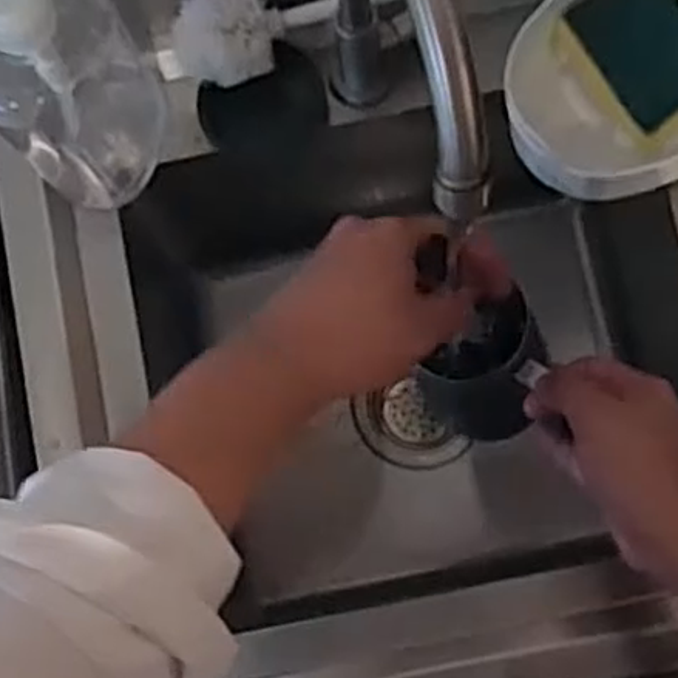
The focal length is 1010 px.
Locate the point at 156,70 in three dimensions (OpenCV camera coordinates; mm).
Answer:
(-120, -176, 676)

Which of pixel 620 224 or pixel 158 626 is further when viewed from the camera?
pixel 620 224

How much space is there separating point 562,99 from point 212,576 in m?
0.41

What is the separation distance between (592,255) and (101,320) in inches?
16.39

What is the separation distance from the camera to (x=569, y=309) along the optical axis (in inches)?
33.13

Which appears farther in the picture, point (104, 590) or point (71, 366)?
point (71, 366)

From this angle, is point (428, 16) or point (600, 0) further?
point (600, 0)

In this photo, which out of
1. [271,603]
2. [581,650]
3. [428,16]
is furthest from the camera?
[271,603]

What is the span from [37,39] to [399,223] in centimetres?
20.7

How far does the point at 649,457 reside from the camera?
0.50 m

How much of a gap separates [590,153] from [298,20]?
0.20 meters

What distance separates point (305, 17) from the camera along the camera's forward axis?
2.122ft

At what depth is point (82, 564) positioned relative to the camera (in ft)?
1.20

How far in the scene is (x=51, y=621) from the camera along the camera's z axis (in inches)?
14.40

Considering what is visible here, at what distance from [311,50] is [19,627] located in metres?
0.43

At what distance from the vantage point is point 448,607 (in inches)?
25.59

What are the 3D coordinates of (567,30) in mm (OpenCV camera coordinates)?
(145, -195, 648)

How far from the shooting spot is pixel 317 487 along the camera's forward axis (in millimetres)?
869

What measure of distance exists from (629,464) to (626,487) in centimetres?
1.2

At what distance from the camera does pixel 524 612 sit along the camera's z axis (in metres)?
0.64

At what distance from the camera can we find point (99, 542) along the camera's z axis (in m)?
0.37

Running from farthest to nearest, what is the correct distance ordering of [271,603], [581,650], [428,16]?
1. [271,603]
2. [581,650]
3. [428,16]

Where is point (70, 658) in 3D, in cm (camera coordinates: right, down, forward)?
(-9.8, 11.7, 36.3)
